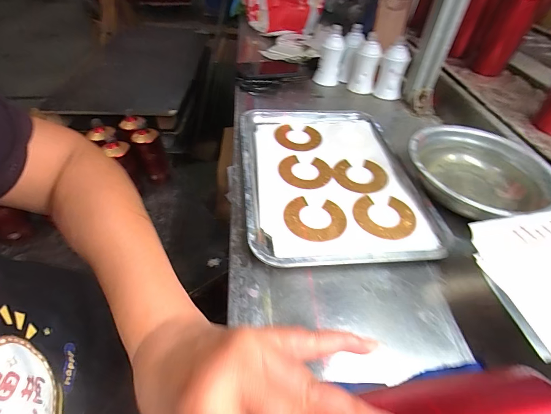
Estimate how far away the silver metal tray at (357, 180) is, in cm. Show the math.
Endpoints: (247, 235), (452, 235)
True size: about 31.6 cm
Size in pixels = 452 - 247 = 205 px
Focal length: about 300 px
Distance = focal length * true size / size in pixels = 300 * 31.6 / 205 = 46.2 cm
